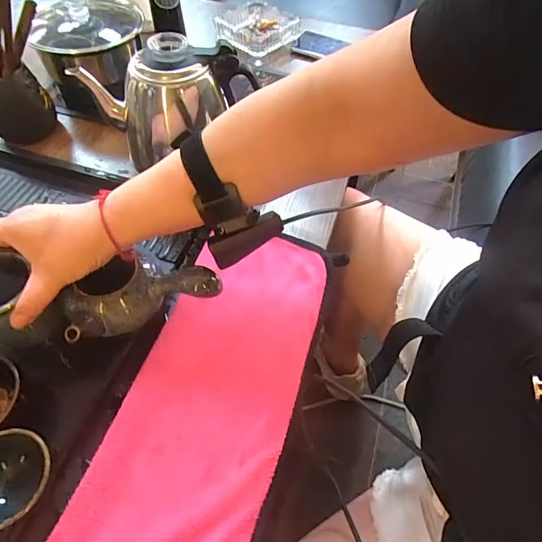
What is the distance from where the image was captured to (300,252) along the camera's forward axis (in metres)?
0.447

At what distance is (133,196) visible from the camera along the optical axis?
316mm

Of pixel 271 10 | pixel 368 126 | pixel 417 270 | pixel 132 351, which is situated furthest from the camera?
pixel 271 10

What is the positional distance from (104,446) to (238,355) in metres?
0.126

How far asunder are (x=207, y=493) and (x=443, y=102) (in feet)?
1.054

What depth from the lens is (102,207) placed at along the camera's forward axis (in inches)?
12.72

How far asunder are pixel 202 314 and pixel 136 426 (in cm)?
10.8

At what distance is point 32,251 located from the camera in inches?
12.87

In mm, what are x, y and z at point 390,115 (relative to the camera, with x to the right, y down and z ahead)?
(77, -100, 250)

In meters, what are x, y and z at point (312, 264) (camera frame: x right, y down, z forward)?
(0.045, -0.008, 0.437)

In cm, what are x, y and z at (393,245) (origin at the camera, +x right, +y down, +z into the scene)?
(16.8, -3.6, 54.8)

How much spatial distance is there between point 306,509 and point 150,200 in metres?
0.714

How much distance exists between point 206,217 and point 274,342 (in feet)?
0.450

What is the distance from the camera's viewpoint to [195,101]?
0.434 m

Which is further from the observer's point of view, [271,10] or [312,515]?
[312,515]

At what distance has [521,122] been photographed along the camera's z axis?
0.237 m

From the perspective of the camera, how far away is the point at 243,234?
35.8 centimetres

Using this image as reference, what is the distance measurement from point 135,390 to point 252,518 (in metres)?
0.137

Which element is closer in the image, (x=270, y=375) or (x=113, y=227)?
(x=113, y=227)

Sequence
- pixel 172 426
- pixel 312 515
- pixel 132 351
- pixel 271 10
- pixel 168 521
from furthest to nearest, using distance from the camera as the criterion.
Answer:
pixel 312 515
pixel 271 10
pixel 132 351
pixel 172 426
pixel 168 521

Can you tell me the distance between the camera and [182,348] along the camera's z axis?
37.4 centimetres

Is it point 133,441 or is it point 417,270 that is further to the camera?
point 417,270

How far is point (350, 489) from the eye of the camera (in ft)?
2.671
